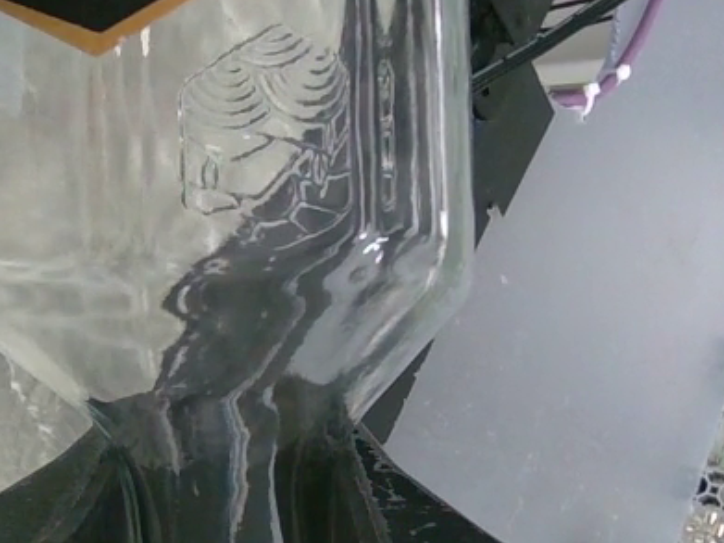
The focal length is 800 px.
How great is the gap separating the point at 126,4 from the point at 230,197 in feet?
0.10

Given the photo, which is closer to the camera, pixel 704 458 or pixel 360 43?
pixel 360 43

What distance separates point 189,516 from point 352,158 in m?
0.06

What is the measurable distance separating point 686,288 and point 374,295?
518mm

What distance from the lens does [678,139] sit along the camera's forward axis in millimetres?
544

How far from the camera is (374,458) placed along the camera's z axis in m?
0.11

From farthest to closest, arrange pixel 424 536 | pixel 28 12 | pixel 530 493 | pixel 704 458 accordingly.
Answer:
1. pixel 704 458
2. pixel 530 493
3. pixel 28 12
4. pixel 424 536

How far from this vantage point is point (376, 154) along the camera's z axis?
0.387 feet

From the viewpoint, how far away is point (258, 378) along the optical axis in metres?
0.12

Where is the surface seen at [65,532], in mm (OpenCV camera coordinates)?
(-31, 27, 79)

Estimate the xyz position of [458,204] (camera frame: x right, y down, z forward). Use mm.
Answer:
(14, -10, 124)

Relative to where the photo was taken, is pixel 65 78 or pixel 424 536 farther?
pixel 65 78

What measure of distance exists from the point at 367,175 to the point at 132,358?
1.70 inches

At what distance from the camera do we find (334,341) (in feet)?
0.39

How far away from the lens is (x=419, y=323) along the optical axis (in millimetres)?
124

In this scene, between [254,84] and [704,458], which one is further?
[704,458]

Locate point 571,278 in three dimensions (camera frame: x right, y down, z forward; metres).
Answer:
(0.114, 0.005, 0.456)

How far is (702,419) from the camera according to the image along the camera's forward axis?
64.5 cm

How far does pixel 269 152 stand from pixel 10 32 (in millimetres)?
39

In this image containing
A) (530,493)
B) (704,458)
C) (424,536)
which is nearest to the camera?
(424,536)

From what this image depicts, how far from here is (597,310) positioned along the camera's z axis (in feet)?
1.59

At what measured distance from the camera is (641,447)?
55.9 cm

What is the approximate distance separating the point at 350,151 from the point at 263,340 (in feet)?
0.10
